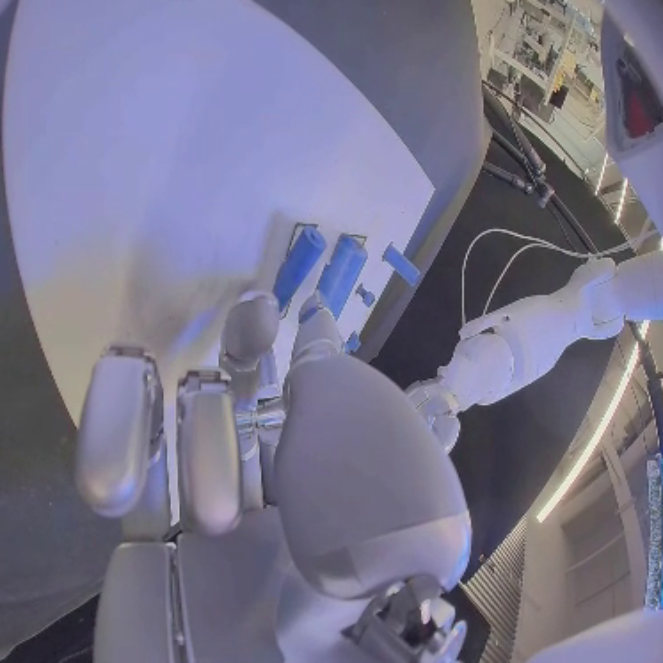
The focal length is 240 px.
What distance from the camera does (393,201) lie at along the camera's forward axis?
0.226 meters

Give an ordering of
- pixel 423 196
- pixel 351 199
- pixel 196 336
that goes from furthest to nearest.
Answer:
pixel 423 196 > pixel 351 199 > pixel 196 336

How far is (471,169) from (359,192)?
476mm

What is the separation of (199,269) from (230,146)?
1.75 inches

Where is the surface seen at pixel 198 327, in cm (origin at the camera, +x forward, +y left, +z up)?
(11.2, 6.9, 0.3)

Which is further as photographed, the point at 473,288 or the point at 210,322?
the point at 473,288

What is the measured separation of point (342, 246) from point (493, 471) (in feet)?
3.305

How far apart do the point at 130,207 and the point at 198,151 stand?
2.8cm

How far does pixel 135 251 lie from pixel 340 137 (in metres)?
0.115

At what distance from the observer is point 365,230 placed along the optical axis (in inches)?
8.16

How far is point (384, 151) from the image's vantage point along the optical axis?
6.59 inches

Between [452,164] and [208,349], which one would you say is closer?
[208,349]

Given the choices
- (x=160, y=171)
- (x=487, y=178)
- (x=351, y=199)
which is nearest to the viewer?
(x=160, y=171)

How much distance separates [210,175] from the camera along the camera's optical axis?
0.078 m

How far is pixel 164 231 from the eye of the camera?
0.073 meters

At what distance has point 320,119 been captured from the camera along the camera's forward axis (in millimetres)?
106

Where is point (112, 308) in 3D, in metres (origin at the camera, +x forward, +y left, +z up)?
(0.067, 0.082, 0.009)

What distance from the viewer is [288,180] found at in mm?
112

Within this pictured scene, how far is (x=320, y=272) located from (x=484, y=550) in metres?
1.188

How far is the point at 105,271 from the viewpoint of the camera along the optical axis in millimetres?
59

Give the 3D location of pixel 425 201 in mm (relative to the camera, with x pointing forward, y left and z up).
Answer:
(313, -135, 148)

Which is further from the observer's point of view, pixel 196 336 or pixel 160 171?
pixel 196 336

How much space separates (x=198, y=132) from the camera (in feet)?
0.214
